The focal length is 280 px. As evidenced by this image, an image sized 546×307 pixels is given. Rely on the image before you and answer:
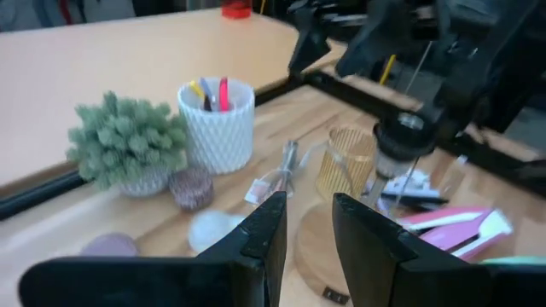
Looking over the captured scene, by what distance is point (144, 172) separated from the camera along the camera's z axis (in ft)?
1.218

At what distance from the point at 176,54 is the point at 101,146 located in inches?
24.66

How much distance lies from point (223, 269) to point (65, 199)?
474 mm

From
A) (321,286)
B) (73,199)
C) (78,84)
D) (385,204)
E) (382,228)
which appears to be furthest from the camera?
(78,84)

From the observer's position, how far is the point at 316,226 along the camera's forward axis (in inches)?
15.28

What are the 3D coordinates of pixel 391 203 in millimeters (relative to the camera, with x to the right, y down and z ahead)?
(194, 79, 461)

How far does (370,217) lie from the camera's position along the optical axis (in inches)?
3.02

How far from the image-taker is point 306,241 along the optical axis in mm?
368

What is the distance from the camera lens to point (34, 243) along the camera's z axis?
0.343 m

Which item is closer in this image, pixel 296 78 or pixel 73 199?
pixel 73 199

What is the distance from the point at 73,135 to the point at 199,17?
1.095 m

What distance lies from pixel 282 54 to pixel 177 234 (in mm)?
785

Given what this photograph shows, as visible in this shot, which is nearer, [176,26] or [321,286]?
[321,286]

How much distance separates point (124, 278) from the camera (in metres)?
0.035

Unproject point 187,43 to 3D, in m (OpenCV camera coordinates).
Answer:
(-0.308, -0.395, 0.958)

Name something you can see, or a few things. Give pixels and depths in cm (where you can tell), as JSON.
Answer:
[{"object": "pen cup", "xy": [216, 124], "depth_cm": 40.7}, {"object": "wire cup", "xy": [349, 162]}]

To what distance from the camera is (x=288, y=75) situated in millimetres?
840

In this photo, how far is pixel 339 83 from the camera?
792 mm
